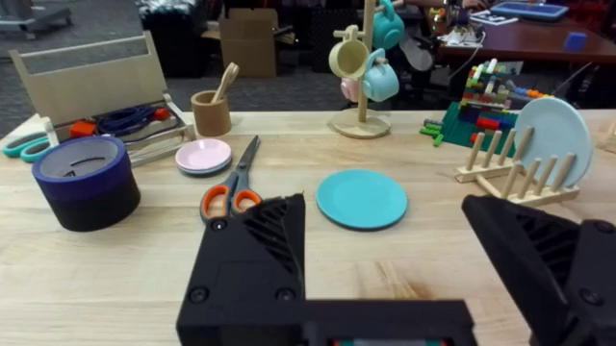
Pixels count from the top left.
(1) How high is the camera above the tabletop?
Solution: 295 mm
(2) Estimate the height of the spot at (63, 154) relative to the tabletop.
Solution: 70 mm
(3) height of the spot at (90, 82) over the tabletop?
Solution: 97 mm
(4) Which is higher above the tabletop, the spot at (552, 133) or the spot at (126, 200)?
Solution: the spot at (552, 133)
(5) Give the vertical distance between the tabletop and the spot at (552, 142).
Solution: 73 mm
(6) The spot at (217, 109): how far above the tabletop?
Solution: 46 mm
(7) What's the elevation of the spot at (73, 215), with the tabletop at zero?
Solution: 27 mm
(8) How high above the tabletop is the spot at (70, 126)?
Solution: 42 mm
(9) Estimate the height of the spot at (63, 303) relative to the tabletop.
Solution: 0 mm
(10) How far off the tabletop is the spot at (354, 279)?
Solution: 0 mm
